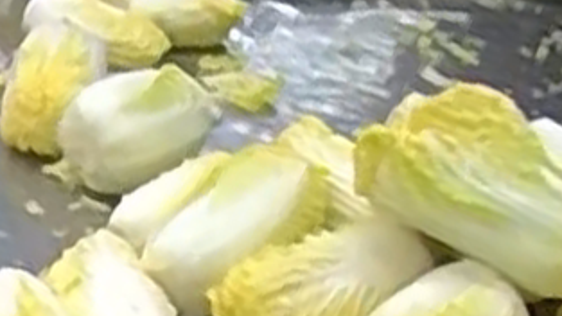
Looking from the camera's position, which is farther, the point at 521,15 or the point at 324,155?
the point at 521,15

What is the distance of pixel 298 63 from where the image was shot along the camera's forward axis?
119.0cm

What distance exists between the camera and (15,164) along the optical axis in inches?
37.59

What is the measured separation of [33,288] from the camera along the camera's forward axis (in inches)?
28.56

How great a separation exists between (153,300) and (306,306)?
8.4 centimetres

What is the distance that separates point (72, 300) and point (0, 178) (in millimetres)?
232

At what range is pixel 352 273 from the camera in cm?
74.7

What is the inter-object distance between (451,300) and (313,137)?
183 millimetres

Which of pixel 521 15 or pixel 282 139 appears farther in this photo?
pixel 521 15

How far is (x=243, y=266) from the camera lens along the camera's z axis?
29.63 inches

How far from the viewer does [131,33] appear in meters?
1.087

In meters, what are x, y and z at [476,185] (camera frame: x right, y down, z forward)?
(0.110, 0.016, 0.760)

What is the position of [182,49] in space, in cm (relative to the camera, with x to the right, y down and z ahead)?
(-8.4, -9.2, 114.1)

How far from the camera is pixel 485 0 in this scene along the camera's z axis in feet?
4.367

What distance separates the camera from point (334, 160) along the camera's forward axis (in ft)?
2.823

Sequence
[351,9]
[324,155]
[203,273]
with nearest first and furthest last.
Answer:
[203,273], [324,155], [351,9]

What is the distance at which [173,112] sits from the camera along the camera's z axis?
90.6cm

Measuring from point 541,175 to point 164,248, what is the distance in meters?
0.227

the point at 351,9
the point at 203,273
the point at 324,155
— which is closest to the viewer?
the point at 203,273

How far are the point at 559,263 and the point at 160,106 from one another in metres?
0.310

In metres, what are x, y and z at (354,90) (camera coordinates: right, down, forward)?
(0.063, -0.058, 1.154)

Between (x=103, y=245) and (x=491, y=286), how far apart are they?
223 millimetres

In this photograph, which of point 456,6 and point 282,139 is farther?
point 456,6
